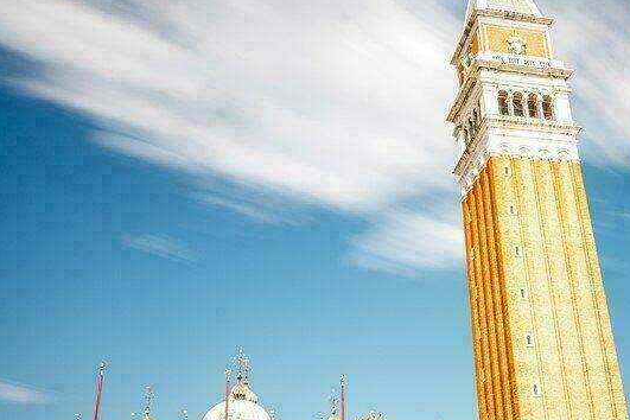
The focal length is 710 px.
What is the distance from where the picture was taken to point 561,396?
36.5 metres

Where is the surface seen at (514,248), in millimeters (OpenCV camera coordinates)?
(11630, 2222, 40355)

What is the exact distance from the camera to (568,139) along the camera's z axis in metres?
44.2

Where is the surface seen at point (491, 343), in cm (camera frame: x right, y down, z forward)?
(1044, 786, 4070)

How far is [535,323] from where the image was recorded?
3835 centimetres

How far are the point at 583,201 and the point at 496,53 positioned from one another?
11.5 metres

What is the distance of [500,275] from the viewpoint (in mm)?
40322

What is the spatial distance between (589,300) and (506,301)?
16.5 feet

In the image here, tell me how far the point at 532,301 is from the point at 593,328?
388 centimetres

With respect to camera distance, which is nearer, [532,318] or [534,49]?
[532,318]

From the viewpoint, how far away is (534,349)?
123ft

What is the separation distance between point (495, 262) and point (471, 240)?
4.54 metres

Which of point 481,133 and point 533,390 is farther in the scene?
point 481,133

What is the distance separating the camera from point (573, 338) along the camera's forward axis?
38.2 metres

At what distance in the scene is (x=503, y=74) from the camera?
4580cm

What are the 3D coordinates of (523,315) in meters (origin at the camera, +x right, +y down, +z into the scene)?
(11.67, 5.84, 38.41)

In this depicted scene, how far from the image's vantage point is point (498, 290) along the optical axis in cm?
4025

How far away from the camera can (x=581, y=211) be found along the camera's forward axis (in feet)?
138

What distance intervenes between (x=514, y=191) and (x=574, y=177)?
4386 millimetres

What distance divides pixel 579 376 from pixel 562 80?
20125 millimetres
